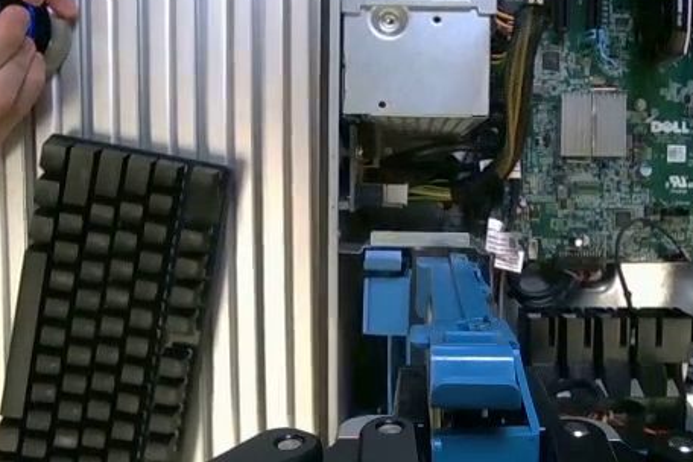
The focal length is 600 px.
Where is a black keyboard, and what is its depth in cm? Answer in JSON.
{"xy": [128, 222], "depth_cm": 39.1}
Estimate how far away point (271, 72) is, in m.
0.424
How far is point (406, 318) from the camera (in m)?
0.271
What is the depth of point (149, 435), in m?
0.399
